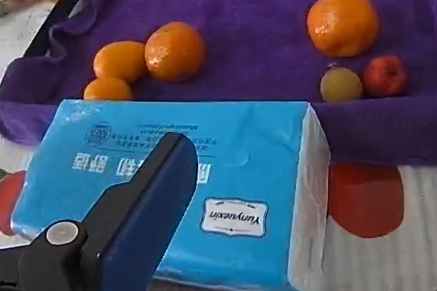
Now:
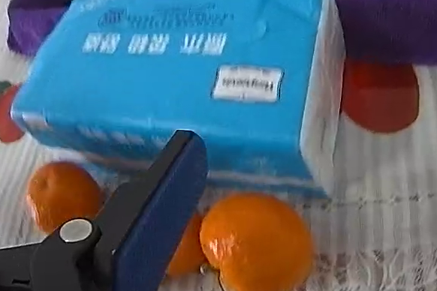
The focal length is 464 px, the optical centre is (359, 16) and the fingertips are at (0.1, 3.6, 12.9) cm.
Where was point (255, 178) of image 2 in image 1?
out of view
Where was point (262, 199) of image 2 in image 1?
out of view
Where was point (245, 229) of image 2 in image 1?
out of view
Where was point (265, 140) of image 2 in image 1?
[255, 270]
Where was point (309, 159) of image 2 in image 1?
[298, 283]
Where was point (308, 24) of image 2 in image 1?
[290, 151]
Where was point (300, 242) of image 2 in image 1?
out of view
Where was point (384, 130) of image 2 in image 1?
[371, 235]
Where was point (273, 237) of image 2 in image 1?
out of view
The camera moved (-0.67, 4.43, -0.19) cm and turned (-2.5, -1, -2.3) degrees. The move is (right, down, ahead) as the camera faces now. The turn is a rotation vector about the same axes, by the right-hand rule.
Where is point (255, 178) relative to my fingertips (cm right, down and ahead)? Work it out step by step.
Match in image 1: out of view, so can't triangulate
Depth by eye ≈ 18.4 cm
Right of the camera ≈ -4.4 cm
Down from the camera ≈ 6.8 cm
Offset = (right, down, depth) − fingertips = (-4.4, 6.8, 18.4) − (0.1, 3.6, 12.9) = (-4.5, 3.2, 5.5) cm
Would closing now pinch that exact spot? no
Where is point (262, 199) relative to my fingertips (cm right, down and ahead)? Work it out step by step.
Match in image 1: out of view, so can't triangulate
Depth by eye ≈ 16.3 cm
Right of the camera ≈ -3.7 cm
Down from the camera ≈ 6.9 cm
Offset = (right, down, depth) − fingertips = (-3.7, 6.9, 16.3) − (0.1, 3.6, 12.9) = (-3.8, 3.3, 3.4) cm
Would closing now pinch that exact spot? no
